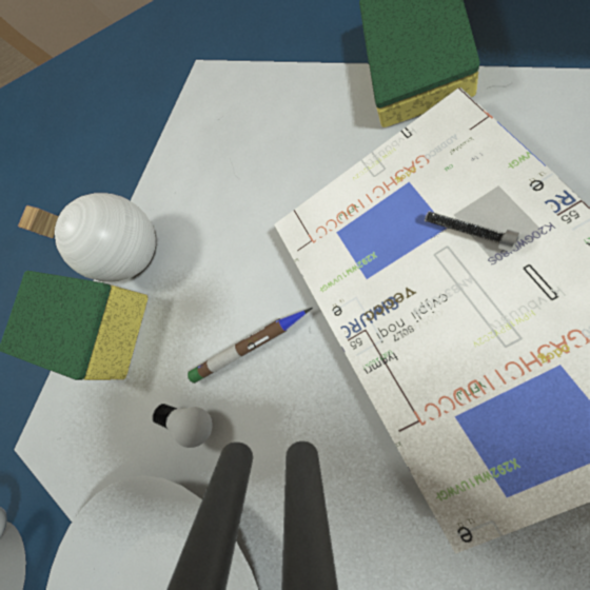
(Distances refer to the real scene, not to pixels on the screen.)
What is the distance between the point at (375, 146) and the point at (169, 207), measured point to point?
roughly 17.6 cm
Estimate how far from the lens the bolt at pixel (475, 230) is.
roughly 15.8 cm
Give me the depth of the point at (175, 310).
roughly 25.8 cm
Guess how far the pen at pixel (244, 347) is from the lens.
roughly 21.5 cm
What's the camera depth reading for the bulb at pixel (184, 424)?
roughly 20.4 cm
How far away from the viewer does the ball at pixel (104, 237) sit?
roughly 22.7 cm
